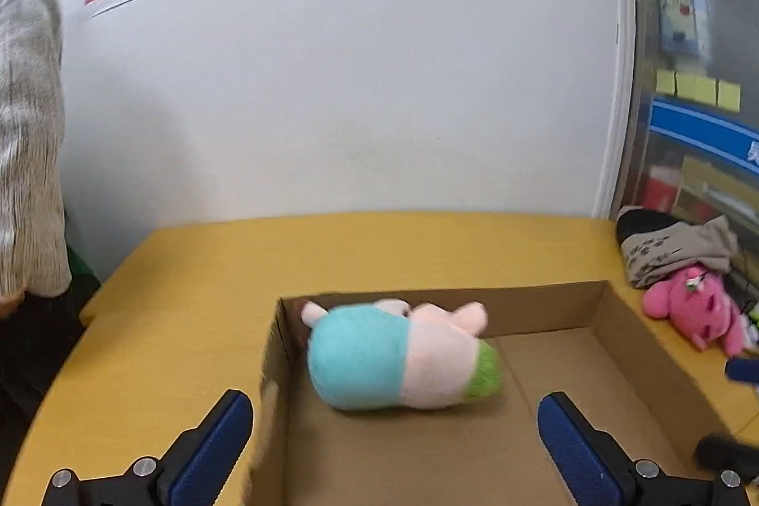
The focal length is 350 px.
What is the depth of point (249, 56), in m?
0.581
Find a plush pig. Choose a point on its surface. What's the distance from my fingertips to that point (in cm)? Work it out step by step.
Where the fingertips would meet: at (396, 382), depth ≈ 13.1 cm
Plush pig: at (379, 355), depth ≈ 29.4 cm
Forward = object depth - fingertip depth = 29.4 - 13.1 = 16.3 cm
Right of the fingertips ≈ -1.4 cm
Down from the fingertips ≈ 1.9 cm
Distance = √(forward² + right² + down²) = √(16.3² + (-1.4)² + 1.9²) = 16.5 cm
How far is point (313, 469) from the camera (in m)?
0.279
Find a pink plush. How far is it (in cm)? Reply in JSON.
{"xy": [693, 298], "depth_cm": 43.0}
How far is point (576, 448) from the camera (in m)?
0.079
